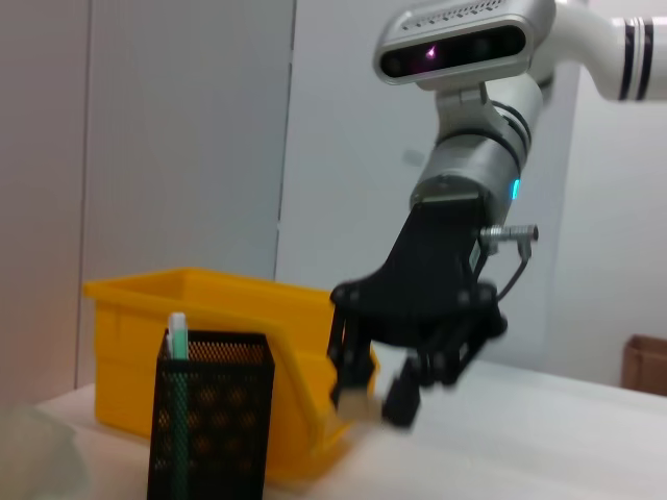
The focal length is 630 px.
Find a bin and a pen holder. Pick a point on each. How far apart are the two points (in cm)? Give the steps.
Bin: pixel (136, 306), depth ≈ 49.7 cm
Pen holder: pixel (212, 405), depth ≈ 39.0 cm
Difference in the image plane ≈ 9.4 cm
Depth difference = 49.7 - 39.0 = 10.7 cm
Straight-line distance = sqrt(difference in the image plane^2 + depth difference^2) = sqrt(9.4^2 + 10.7^2) = 14.2 cm
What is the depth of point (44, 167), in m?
0.54
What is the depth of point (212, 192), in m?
0.79
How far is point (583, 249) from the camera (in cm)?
257.0
